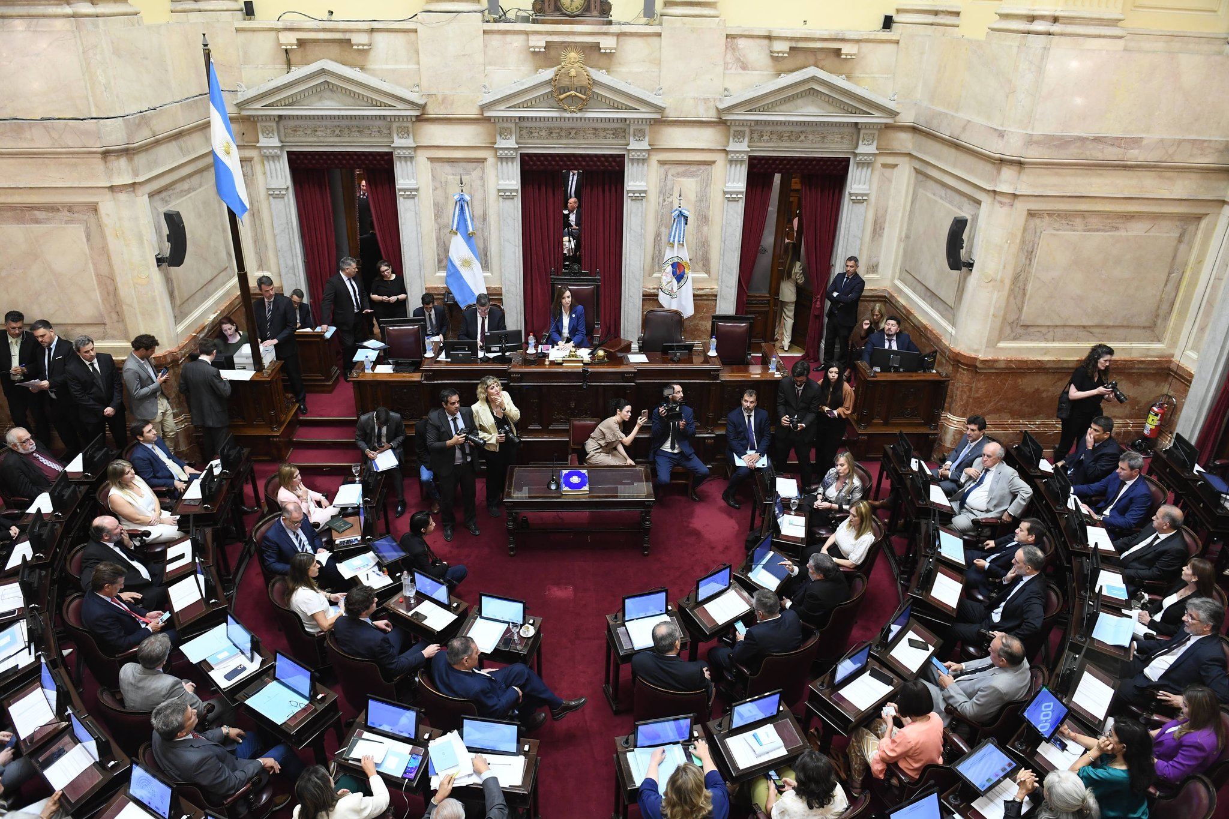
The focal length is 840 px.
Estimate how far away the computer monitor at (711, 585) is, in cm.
656.6
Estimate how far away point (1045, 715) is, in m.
5.086
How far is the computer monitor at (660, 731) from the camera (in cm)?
518.4
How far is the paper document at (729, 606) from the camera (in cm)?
646.5
